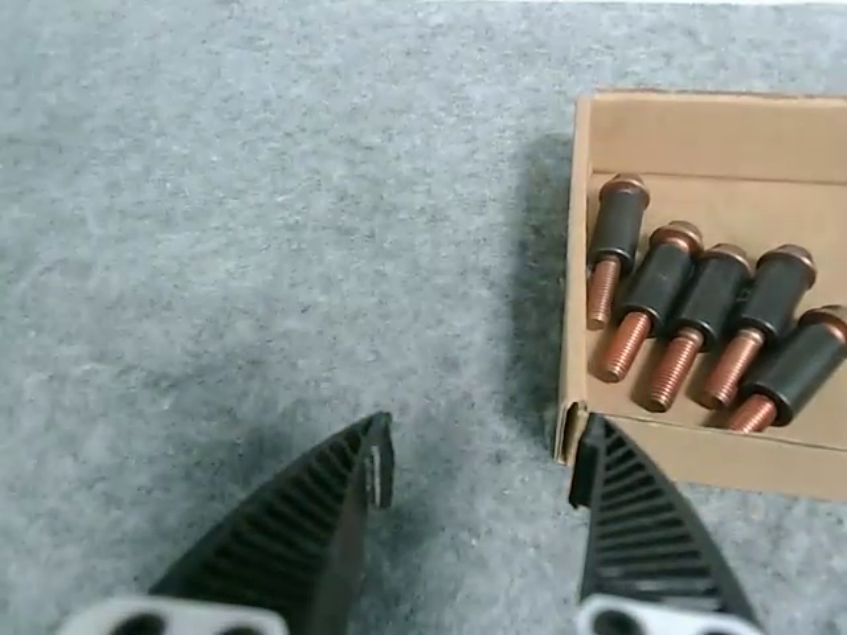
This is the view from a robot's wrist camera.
Question: Does the copper-coloured bolt at (663,271) span more than 2.8 cm in width? Yes or no?
Answer: No.

Question: Regarding the picture, is the copper-coloured bolt at (663,271) down or up from the brown cardboard box at (745,166)?
Answer: Down.

Question: From the copper hex bolt at (625,197), in which camera directions and by how much does the copper-coloured bolt at (663,271) lie? Left/right, up/down, forward/back please. Measure in cm.
Answer: Right: 0.7 cm / down: 3.2 cm / back: 2.3 cm.

Question: In which horizontal direction must the brown cardboard box at (745,166) be translated to be centred in the frame?
Answer: Left.

